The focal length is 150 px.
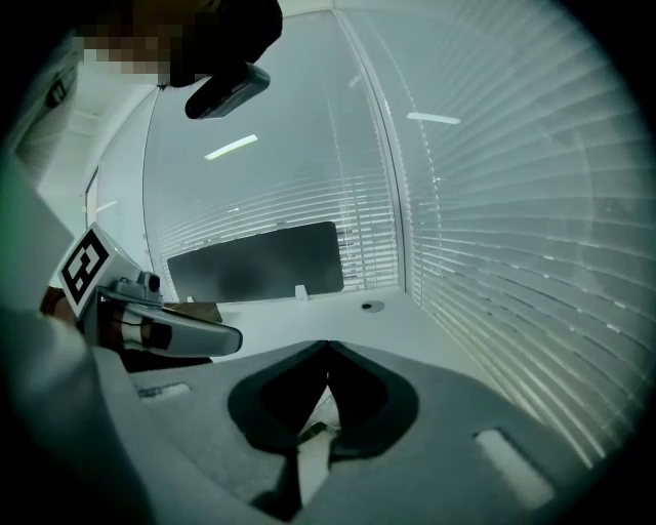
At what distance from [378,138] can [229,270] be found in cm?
69.3

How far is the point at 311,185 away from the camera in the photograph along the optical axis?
48.0 centimetres

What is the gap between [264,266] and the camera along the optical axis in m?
0.487

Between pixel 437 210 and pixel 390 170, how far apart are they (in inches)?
9.15

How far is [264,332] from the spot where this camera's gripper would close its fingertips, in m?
0.307

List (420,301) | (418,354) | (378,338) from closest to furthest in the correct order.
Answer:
(418,354) → (378,338) → (420,301)

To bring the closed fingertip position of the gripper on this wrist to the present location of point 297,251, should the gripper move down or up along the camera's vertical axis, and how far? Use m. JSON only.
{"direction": "up", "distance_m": 0.087}

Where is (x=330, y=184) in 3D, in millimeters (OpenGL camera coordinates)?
(5, 259, -479)

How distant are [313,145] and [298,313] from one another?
21.35 inches

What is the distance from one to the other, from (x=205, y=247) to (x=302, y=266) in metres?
0.378

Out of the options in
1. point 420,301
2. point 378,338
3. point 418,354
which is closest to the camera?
point 418,354

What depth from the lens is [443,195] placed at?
0.283 metres

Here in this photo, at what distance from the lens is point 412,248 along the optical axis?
1.545ft

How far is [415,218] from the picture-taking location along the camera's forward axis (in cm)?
42.9

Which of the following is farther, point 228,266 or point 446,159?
point 228,266

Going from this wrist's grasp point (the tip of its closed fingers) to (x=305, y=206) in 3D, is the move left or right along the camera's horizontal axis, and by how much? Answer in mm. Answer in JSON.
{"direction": "left", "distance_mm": 70}

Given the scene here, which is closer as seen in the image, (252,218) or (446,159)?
(446,159)

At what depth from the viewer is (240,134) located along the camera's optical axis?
1.441 feet

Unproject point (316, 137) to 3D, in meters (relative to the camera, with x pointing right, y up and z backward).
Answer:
(-0.044, 0.425, -0.444)

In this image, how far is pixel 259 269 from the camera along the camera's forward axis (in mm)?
490

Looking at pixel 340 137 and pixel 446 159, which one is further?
pixel 340 137

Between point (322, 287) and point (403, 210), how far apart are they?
0.369 meters

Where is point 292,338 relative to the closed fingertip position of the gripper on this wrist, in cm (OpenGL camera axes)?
(-7.3, -11.5, -21.1)

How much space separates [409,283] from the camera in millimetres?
492

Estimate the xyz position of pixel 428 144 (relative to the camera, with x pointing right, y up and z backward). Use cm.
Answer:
(23.3, 27.8, -27.3)

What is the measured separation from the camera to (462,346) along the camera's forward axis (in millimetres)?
217

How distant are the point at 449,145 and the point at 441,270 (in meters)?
0.282
